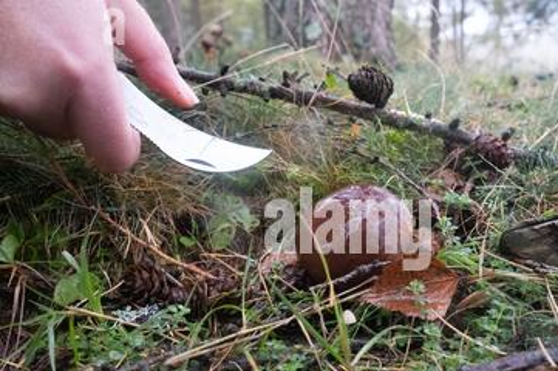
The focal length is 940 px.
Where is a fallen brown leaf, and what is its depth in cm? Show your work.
Location: (415, 291)
Endpoints: (362, 297), (455, 289)
Apparent span = √((455 - 362)² + (297 - 289)²) = 93 px
Actual span ≈ 4.5 cm
Depth = focal length × actual span / apparent span = 940 × 4.5 / 93 = 45.5 cm
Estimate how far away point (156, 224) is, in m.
0.508
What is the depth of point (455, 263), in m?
0.478
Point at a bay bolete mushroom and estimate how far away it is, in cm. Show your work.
Location: (353, 232)
Endpoints: (299, 255), (408, 209)
Apparent span = √((408 - 299)² + (255 - 209)²) = 118 px
Actual span ≈ 5.9 cm
Depth = focal length × actual span / apparent span = 940 × 5.9 / 118 = 47.0 cm
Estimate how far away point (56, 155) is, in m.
0.530
